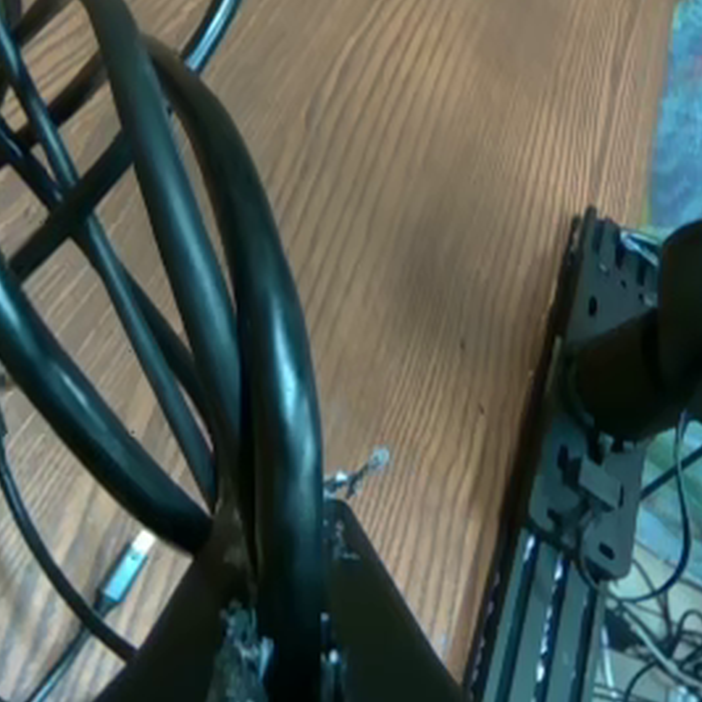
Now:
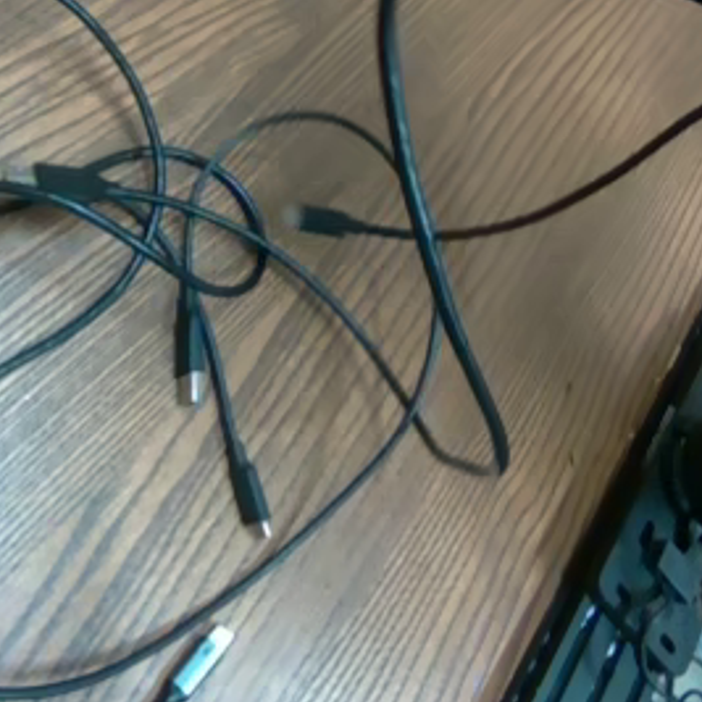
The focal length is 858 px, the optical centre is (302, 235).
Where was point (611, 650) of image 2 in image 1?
[558, 573]
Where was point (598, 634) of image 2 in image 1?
[542, 562]
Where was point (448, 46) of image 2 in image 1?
[272, 62]
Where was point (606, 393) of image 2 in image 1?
[498, 341]
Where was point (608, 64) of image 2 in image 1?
[427, 45]
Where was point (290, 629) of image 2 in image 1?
hidden
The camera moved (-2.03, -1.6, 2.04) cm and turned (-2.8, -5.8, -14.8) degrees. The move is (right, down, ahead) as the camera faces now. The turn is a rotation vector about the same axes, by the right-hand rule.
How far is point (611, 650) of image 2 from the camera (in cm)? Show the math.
Same point in image 1: (558, 573)
Lens distortion: small
Without the rotation = (558, 573) rotated by (2.8, 5.8, 14.8) degrees = (557, 601)
Parallax in x = 557 - 611 = -54 px
Pixels from centre = 557 - 302 = 255 px
Depth = (focal length * move right - pixels from centre * move ahead) / parallax = (858 * (-2.03) - 255 * 2.04) / (-54) = (-1741.74 - 520.2) / (-54) = -2261.94 / (-54) = 41.9 cm
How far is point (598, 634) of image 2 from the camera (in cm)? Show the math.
Same point in image 1: (542, 562)
Lens distortion: small
Without the rotation = (542, 562) rotated by (2.8, 5.8, 14.8) degrees = (544, 586)
Parallax in x = 544 - 598 = -54 px
Pixels from centre = 544 - 302 = 242 px
Depth = (focal length * move right - pixels from centre * move ahead) / parallax = (858 * (-2.03) - 242 * 2.04) / (-54) = (-1741.74 - 493.68) / (-54) = -2235.42 / (-54) = 41.4 cm
